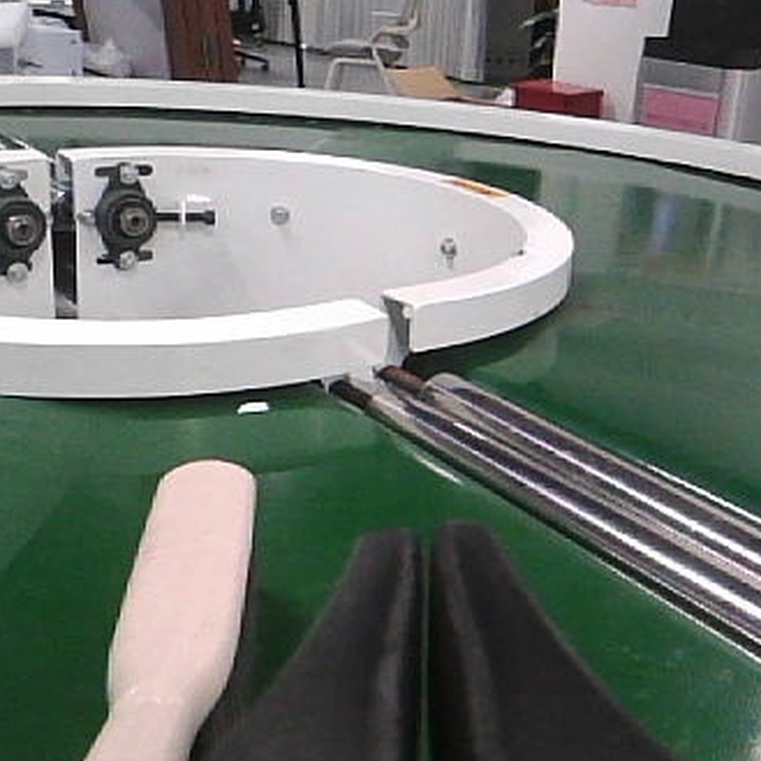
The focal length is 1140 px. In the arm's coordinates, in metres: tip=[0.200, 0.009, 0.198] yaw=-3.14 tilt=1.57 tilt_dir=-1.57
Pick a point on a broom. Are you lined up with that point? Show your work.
Broom: at (183, 604)
Spot straight below the gripper: below the picture
Error right in the picture ≈ -0.059 m
Error up in the picture ≈ 0.194 m
Picture right, in the arm's axes = (cos(yaw), sin(yaw)) = (cos(-3.14), sin(-3.14)) = (-1.000, -0.002)
Picture up, in the arm's axes = (-sin(yaw), cos(yaw)) = (0.002, -1.000)
Move = error right * picture right + error up * picture up = -0.059 * (-1.000, -0.002) + 0.194 * (0.002, -1.000) = (0.059, -0.194) m
New position = tip + move = (0.200, 0.009) + (0.059, -0.194) = (0.259, -0.185) m
Length of the move = sqrt(0.059^2 + (-0.194)^2) = 0.203 m
Lined up (within 0.02 m)? 0.203 >= 0.02, so no
